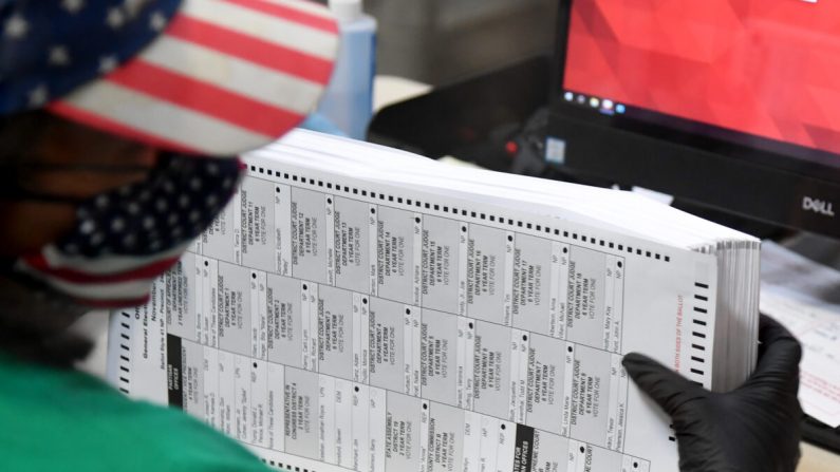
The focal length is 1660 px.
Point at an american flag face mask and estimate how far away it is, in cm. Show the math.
Position in the image: (135, 231)
Opposite edges: (51, 286), (239, 162)
Span in the image = sqrt((239 - 51)^2 + (286 - 162)^2) = 225 px
Physical span ≈ 14.0 cm
Depth = focal length * physical span / span in the image = 1660 * 14.0 / 225 = 103.3 cm
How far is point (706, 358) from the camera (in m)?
1.325
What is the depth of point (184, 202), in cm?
104.0
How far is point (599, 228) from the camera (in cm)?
133.6
